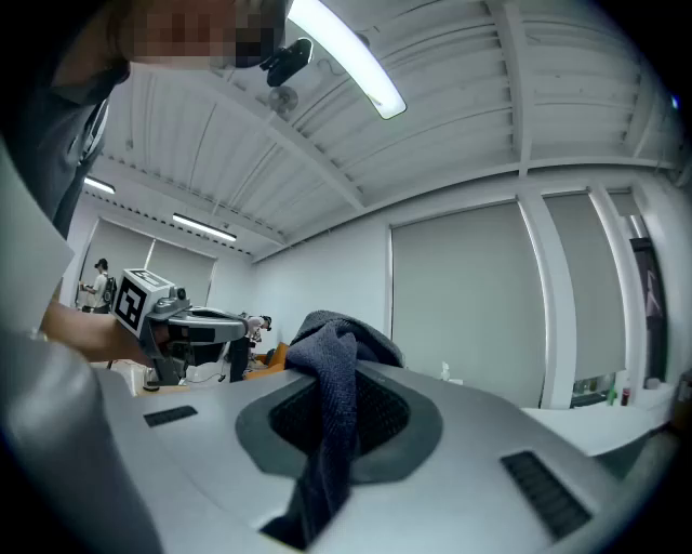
Not the pixel distance, the real one: how far is point (372, 165) from the cloth @ (330, 369) (meters)? Number only.
2.04

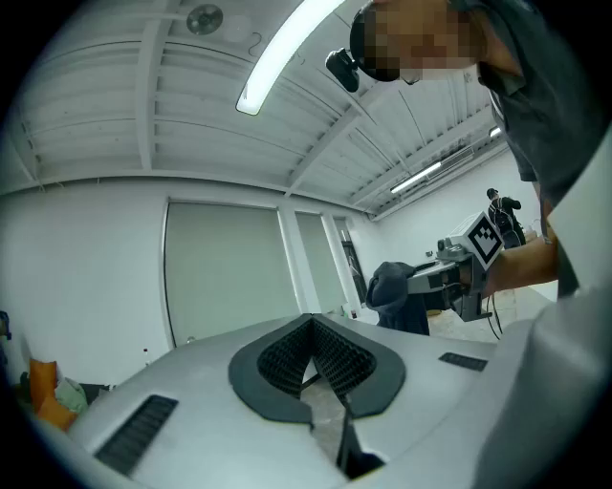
Not the pixel distance, the real one: how far is point (312, 194) from the cloth @ (392, 291) (meters)? Number only.
2.58

